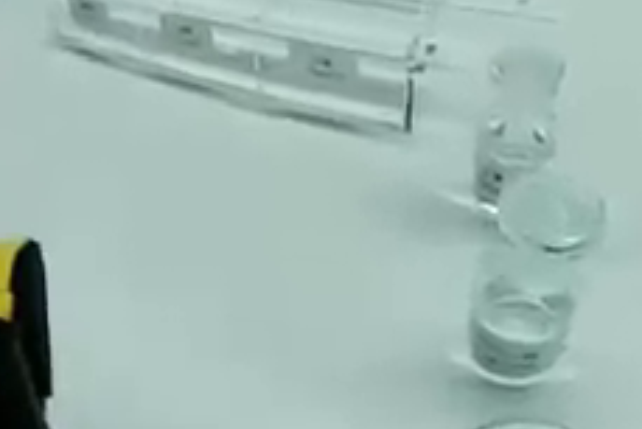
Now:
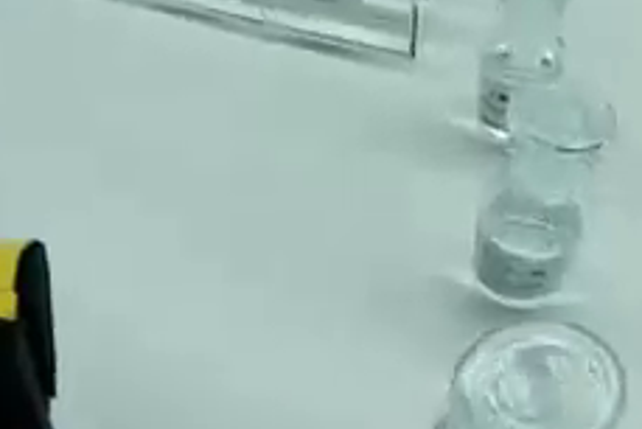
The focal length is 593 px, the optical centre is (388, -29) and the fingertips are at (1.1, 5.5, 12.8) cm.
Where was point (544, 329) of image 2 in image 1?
[532, 427]
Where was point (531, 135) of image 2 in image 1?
[521, 233]
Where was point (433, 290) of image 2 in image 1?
[425, 368]
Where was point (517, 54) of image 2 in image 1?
[510, 131]
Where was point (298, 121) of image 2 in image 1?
[294, 197]
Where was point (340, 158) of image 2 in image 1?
[335, 235]
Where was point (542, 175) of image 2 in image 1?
[533, 268]
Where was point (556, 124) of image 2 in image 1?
[547, 221]
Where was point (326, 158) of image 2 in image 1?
[321, 235]
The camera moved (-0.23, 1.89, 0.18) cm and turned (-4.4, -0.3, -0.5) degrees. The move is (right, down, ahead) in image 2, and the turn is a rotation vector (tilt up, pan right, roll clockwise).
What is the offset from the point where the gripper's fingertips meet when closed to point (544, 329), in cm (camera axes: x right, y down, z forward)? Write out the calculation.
In image 1: (532, 427)
Lens distortion: too large to triangulate
Depth ≈ 11.3 cm
Right of the camera ≈ 3.5 cm
Down from the camera ≈ 8.1 cm
Offset = (right, down, depth) − fingertips = (3.5, 8.1, 11.3) − (1.1, 5.5, 12.8) = (2.4, 2.6, -1.5) cm
Is that point where the fingertips would close? no
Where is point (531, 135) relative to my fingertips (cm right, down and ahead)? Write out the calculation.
In image 1: (521, 233)
Lens distortion: too large to triangulate
Depth ≈ 18.3 cm
Right of the camera ≈ 4.6 cm
Down from the camera ≈ 5.3 cm
Offset = (right, down, depth) − fingertips = (4.6, 5.3, 18.3) − (1.1, 5.5, 12.8) = (3.5, -0.2, 5.5) cm
Is that point where the fingertips would close? no
